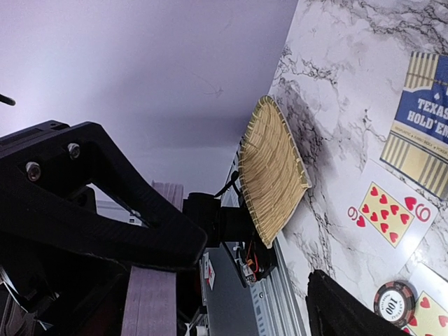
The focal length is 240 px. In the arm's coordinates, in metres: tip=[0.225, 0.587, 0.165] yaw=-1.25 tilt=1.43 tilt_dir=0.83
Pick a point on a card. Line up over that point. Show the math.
Card: at (390, 217)
Going straight down, the gripper lands at: (220, 288)
Gap right in the image: about -0.010 m, ignoring height (the point only appears right of the landing spot because of the viewpoint)
Gap up in the image: about 0.043 m
Image right, in the arm's axes = (cos(yaw), sin(yaw)) = (cos(-1.25), sin(-1.25)) = (0.315, -0.949)
Image up, in the arm's axes = (-sin(yaw), cos(yaw)) = (0.949, 0.315)
Move = gap right * image right + gap up * image up = -0.010 * (0.315, -0.949) + 0.043 * (0.949, 0.315) = (0.038, 0.023) m
New position = tip + move = (0.225, 0.587) + (0.038, 0.023) = (0.263, 0.610) m
Length of the move = sqrt(0.038^2 + 0.023^2) = 0.044 m
Lined up before moving (within 0.02 m)? 0.044 >= 0.02, so no
